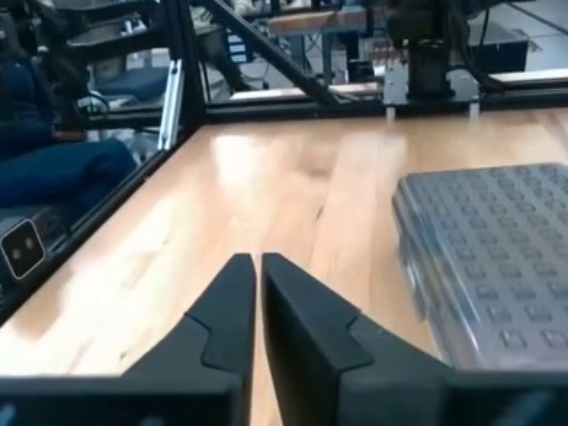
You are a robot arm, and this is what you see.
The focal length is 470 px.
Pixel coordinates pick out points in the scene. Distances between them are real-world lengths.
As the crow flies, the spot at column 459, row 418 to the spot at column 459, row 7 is 24.7 inches.
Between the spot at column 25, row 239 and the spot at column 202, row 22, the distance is 17.3 inches.
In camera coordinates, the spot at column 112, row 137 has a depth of 32.6 inches.
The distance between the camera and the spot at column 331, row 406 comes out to 2.8 inches.
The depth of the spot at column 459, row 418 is 1.7 inches.
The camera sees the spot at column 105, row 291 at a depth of 15.3 inches.
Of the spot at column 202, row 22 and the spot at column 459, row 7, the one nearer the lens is the spot at column 459, row 7.
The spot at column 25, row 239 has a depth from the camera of 15.5 inches.
